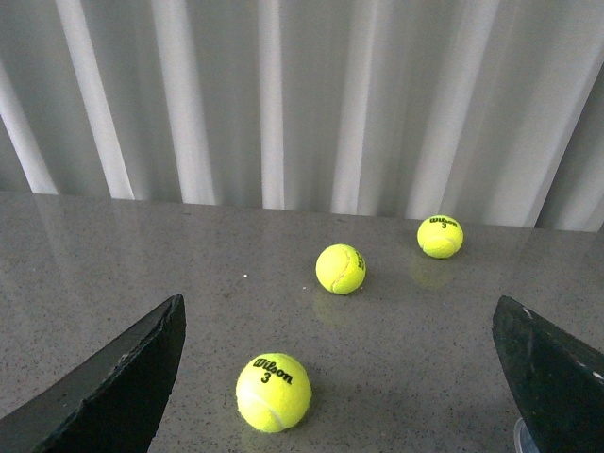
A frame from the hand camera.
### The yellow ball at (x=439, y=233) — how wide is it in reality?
~6.8 cm.

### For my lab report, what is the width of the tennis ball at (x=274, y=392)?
~6.6 cm.

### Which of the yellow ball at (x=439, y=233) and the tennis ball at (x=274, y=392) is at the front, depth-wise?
The tennis ball.

